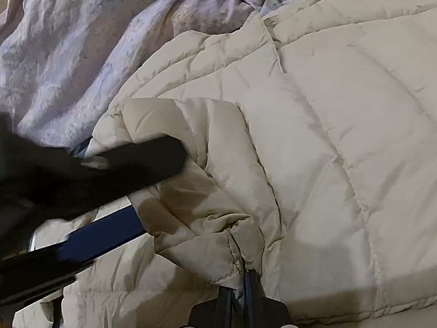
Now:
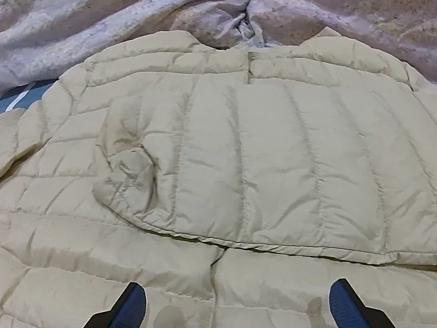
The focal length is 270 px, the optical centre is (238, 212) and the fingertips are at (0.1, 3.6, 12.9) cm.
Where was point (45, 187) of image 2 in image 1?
[107, 260]
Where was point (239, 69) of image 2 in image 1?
[262, 43]
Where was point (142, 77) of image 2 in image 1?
[164, 100]
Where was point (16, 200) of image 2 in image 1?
[86, 278]
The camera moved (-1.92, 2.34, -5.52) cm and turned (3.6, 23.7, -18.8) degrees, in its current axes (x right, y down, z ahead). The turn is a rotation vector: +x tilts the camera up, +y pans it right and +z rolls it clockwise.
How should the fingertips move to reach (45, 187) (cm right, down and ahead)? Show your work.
Same point in image 1: (107, 260)
Lens distortion: too large to triangulate
Depth by eye ≈ 20.1 cm
Right of the camera ≈ -17.7 cm
Down from the camera ≈ -2.3 cm
Offset = (right, down, depth) - fingertips = (-17.7, -2.3, 20.1) - (0.1, 3.6, 12.9) = (-17.8, -5.9, 7.2) cm
If I closed now, would that point be between the fingertips? no
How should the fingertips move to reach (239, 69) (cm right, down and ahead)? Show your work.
Same point in image 1: (262, 43)
Lens distortion: too large to triangulate
Depth by eye ≈ 25.5 cm
Right of the camera ≈ 0.2 cm
Down from the camera ≈ -15.0 cm
Offset = (right, down, depth) - fingertips = (0.2, -15.0, 25.5) - (0.1, 3.6, 12.9) = (0.1, -18.6, 12.6) cm
If I closed now, would that point be between the fingertips? no
